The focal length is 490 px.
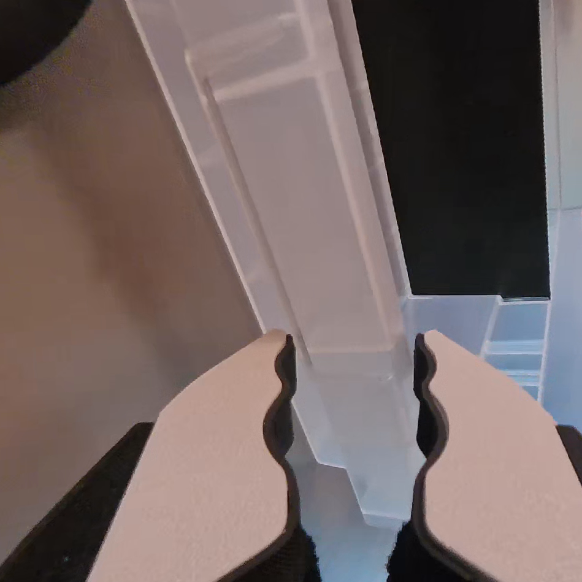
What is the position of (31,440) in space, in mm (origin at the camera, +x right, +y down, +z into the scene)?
(-48, 29, 97)

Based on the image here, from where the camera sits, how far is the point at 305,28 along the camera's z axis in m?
0.100

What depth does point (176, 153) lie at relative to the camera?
139 millimetres

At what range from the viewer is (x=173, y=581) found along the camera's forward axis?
6.3 centimetres

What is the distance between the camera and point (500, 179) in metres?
0.226

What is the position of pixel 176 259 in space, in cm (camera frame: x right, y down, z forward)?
(-2.8, -0.6, 13.4)

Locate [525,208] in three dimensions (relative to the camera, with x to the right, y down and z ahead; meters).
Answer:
(0.110, -0.037, 0.226)

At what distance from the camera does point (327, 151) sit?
0.351 ft

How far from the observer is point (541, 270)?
0.768ft

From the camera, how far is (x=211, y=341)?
14.1cm

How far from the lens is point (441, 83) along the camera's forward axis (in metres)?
0.225

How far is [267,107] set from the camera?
10.9cm
